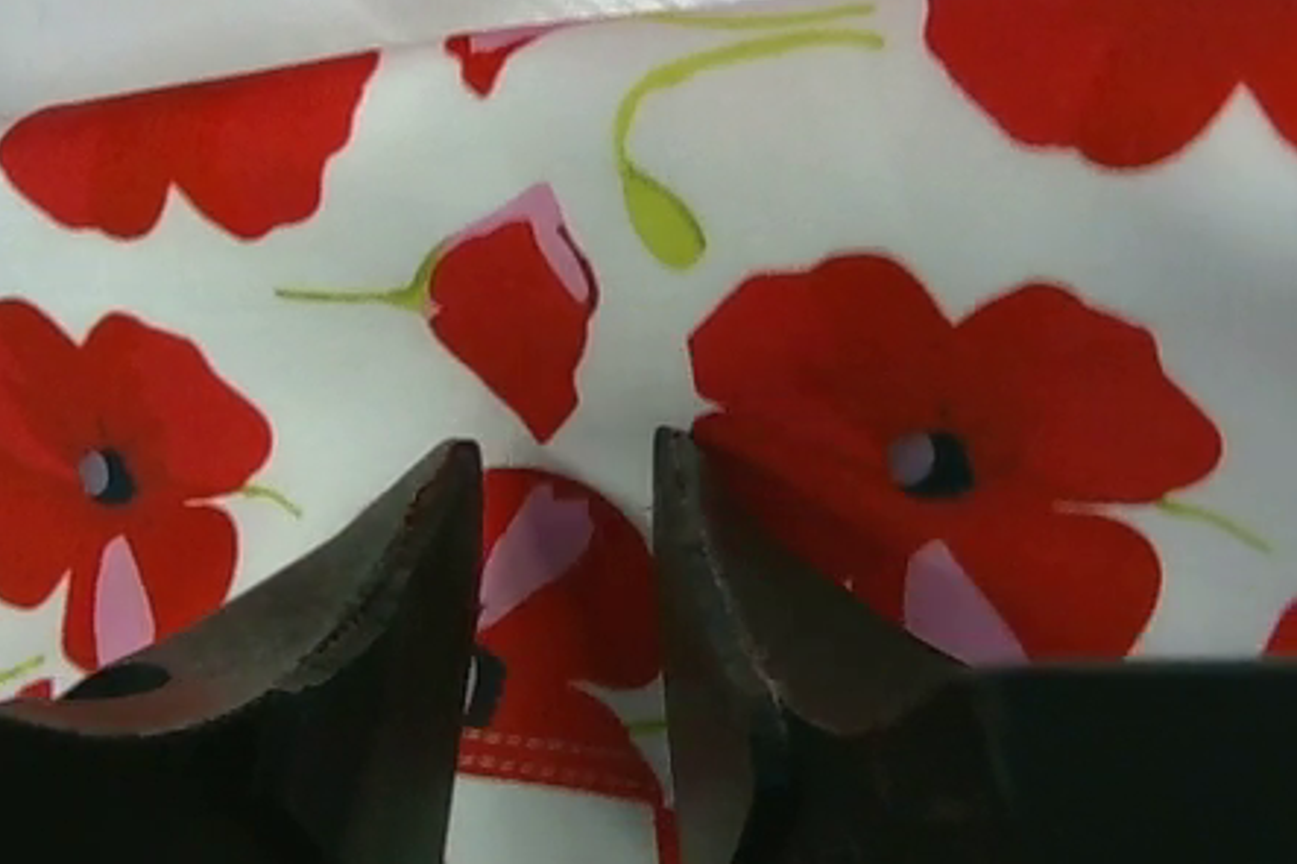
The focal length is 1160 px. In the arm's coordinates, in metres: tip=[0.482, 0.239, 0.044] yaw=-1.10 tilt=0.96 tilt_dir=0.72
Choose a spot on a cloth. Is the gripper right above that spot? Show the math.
Cloth: at (1099, 311)
Spot straight below the gripper: (572, 461)
Gap right in the picture ≈ 0.064 m
Gap up in the picture ≈ 0.018 m
Picture right, in the arm's axes = (cos(yaw), sin(yaw)) = (cos(-1.10), sin(-1.10)) = (0.454, -0.891)
Picture up, in the arm's axes = (-sin(yaw), cos(yaw)) = (0.891, 0.454)
Move = gap right × picture right + gap up × picture up = 0.064 × (0.454, -0.891) + 0.018 × (0.891, 0.454) = (0.045, -0.049) m
Goal = tip + move = (0.482, 0.239) + (0.045, -0.049) = (0.527, 0.190) m
Distance to move = √(0.045² + (-0.049)²) = 0.067 m
Lined up (within 0.02 m)? 0.067 ≥ 0.02, so no
